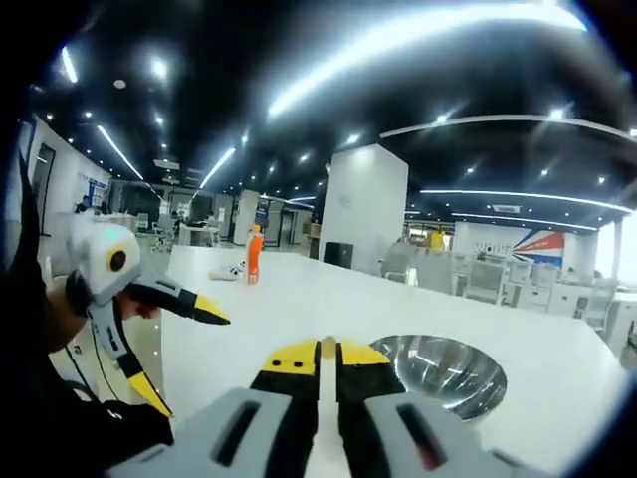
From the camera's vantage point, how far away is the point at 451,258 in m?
2.08

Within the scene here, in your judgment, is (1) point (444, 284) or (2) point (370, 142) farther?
(2) point (370, 142)

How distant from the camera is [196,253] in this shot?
1.20 metres

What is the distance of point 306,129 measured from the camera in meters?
3.33

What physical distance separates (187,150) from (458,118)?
19.108 ft

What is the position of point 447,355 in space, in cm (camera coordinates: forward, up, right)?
(24.6, -17.3, 18.0)

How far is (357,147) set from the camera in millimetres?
3449

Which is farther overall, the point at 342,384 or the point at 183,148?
the point at 183,148

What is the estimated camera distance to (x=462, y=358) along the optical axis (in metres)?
0.22

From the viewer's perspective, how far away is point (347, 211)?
11.109ft

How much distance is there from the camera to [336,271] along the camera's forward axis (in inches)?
54.72

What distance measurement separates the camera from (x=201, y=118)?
2903mm

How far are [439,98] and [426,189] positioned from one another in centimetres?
331.8

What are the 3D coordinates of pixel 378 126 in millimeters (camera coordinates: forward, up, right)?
(2939, 1805, 808)

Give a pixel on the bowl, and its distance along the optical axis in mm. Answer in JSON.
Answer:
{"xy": [437, 348], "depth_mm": 265}

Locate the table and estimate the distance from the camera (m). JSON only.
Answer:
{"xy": [299, 299], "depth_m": 0.715}

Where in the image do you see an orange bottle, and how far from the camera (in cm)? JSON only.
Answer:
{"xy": [255, 256], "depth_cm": 77.8}

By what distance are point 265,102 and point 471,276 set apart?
3.62 metres

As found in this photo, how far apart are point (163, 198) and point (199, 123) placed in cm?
367.8

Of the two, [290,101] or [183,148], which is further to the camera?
[183,148]
